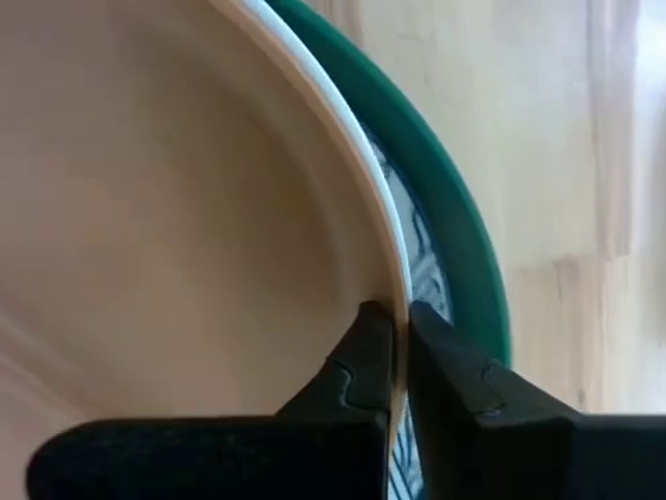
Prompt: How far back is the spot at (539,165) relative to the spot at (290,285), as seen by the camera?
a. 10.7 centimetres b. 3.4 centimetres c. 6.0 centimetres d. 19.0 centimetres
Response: b

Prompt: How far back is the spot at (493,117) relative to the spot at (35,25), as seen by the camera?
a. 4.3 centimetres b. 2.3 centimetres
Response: a

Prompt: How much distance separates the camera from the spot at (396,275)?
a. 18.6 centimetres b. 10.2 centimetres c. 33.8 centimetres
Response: b

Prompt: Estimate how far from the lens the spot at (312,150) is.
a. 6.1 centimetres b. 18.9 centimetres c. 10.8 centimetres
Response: c

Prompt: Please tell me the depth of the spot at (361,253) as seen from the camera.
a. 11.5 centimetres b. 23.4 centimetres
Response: a

